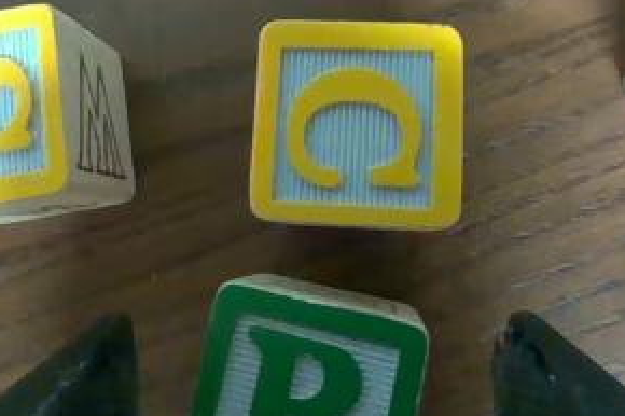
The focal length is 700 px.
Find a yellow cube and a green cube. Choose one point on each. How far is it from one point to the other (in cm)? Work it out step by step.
Yellow cube: at (358, 80), depth: about 10.2 cm
Green cube: at (315, 350), depth: about 9.6 cm
Offset across the image: about 3.8 cm
Depth offset = 10.2 - 9.6 = 0.6 cm
Straight-line distance = sqrt(offset across the image^2 + depth offset^2) = sqrt(3.8^2 + 0.6^2) = 3.8 cm
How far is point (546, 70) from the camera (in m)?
0.13
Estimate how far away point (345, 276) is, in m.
0.12
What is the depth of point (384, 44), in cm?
10.2
